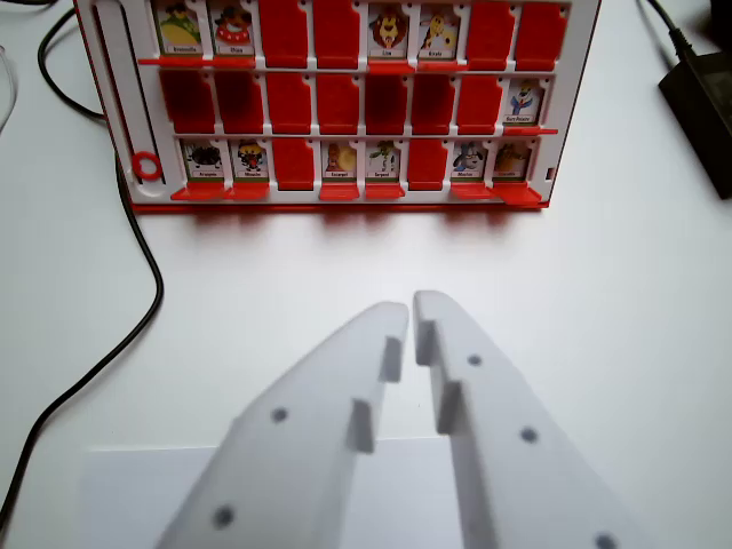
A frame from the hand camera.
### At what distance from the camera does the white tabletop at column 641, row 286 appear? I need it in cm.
Maybe 30.0cm.

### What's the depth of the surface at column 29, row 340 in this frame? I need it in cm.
Roughly 26.1cm from the viewpoint.

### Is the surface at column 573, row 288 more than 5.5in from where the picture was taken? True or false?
True.

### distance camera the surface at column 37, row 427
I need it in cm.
Roughly 24.2cm from the viewpoint.

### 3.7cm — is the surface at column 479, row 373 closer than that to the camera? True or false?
False.

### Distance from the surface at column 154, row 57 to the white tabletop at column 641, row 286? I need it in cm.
36.8cm or so.

